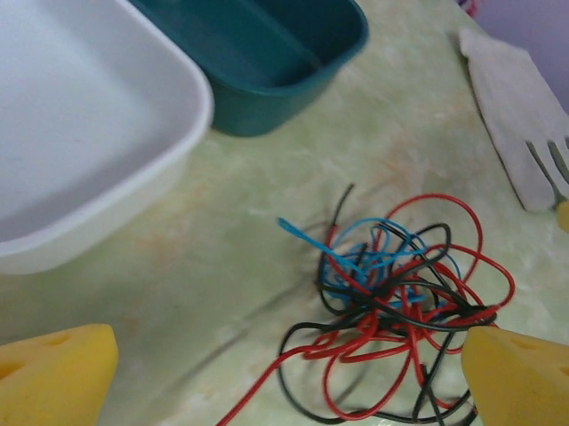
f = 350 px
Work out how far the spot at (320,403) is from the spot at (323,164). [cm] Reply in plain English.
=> ~17.6 cm
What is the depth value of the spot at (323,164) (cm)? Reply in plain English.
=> Roughly 29.1 cm from the viewpoint.
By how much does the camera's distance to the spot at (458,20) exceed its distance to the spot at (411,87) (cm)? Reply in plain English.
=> Around 9.9 cm deeper.
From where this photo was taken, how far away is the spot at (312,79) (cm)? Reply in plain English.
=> 23.4 cm or so.
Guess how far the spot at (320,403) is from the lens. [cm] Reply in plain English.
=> That's 20.9 cm.
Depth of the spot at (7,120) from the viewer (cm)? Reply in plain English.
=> I'd say 22.5 cm.
